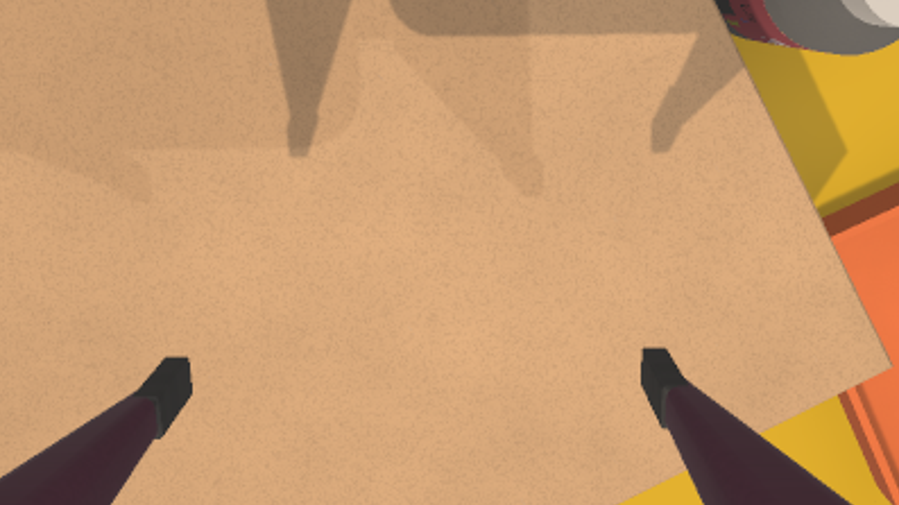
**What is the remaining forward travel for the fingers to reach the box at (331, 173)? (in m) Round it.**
about 0.07 m

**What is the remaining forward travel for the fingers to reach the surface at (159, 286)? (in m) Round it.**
about 0.07 m

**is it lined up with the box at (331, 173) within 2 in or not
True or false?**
true

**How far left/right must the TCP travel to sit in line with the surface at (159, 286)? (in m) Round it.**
left: 0.08 m

